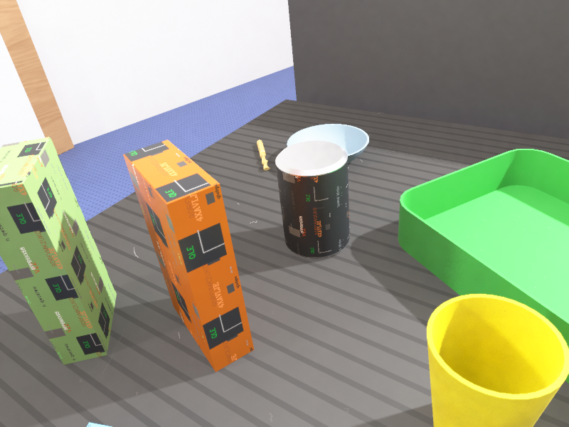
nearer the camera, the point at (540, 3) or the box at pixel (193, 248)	box at pixel (193, 248)
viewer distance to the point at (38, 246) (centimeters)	33.5
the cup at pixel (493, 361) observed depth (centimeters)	31.3
